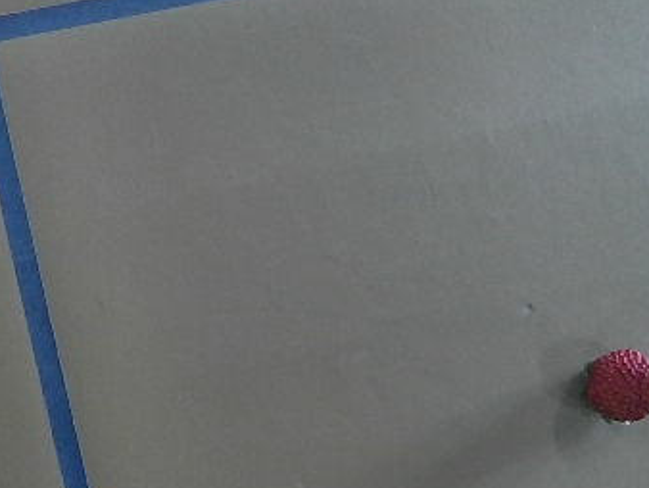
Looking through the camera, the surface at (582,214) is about 40.2 centimetres away.
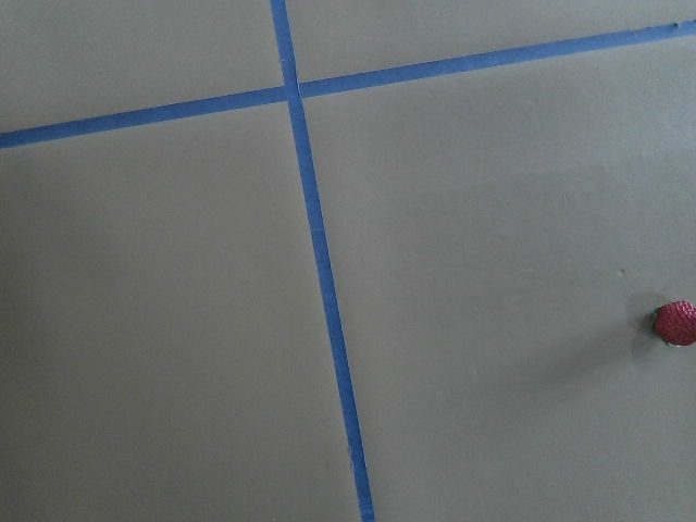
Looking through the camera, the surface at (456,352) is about 35.2 centimetres away.
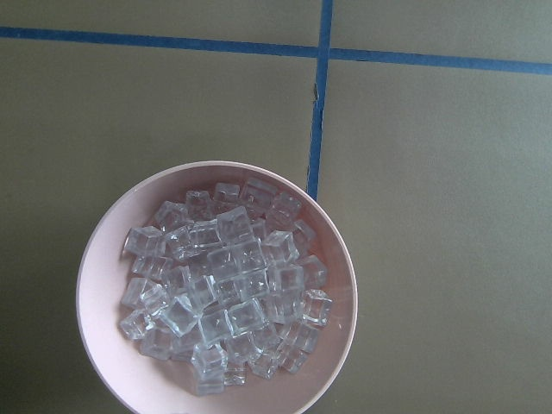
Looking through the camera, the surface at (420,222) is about 38.0 centimetres away.
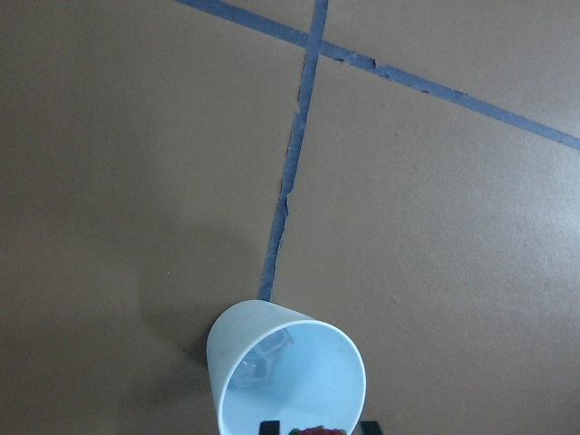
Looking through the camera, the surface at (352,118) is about 29.0 centimetres away.
